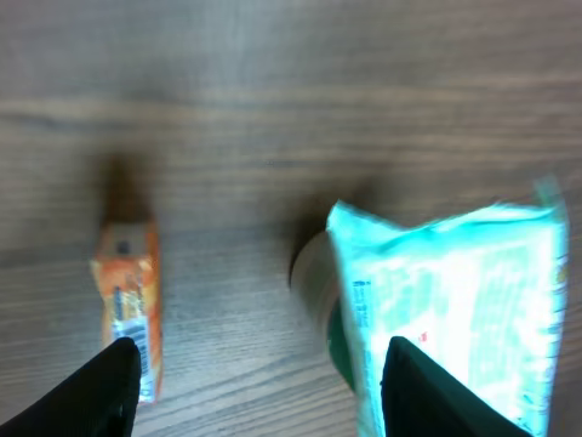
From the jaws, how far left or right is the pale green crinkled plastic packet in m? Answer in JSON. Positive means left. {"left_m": -0.063}
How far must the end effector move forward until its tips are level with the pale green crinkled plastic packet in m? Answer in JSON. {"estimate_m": 0.032}
